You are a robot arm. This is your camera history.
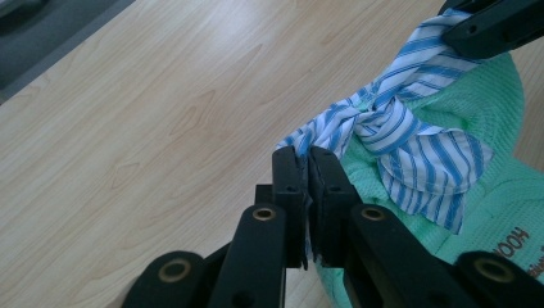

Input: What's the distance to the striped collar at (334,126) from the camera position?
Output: 9.9 centimetres
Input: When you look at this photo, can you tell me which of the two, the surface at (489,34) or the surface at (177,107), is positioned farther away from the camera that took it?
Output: the surface at (177,107)
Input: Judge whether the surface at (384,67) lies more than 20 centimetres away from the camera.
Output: yes
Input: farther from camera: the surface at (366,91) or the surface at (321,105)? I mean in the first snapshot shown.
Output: the surface at (321,105)
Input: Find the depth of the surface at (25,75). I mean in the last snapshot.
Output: 106.4 centimetres
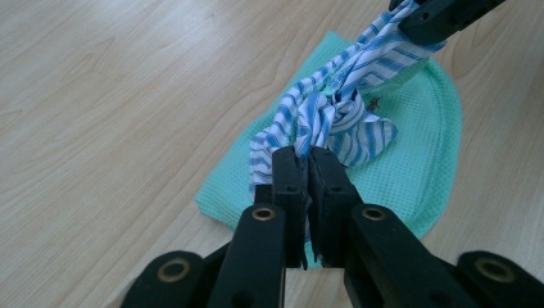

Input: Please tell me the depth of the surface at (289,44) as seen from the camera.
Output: 23.9 centimetres
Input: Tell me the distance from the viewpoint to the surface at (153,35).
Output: 25.7 centimetres
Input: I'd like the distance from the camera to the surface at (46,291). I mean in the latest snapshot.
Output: 16.6 centimetres
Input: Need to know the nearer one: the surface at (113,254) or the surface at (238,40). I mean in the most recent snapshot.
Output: the surface at (113,254)
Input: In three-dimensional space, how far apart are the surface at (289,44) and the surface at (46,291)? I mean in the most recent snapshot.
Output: 24.4 centimetres
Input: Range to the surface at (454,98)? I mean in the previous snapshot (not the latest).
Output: 11.8 centimetres
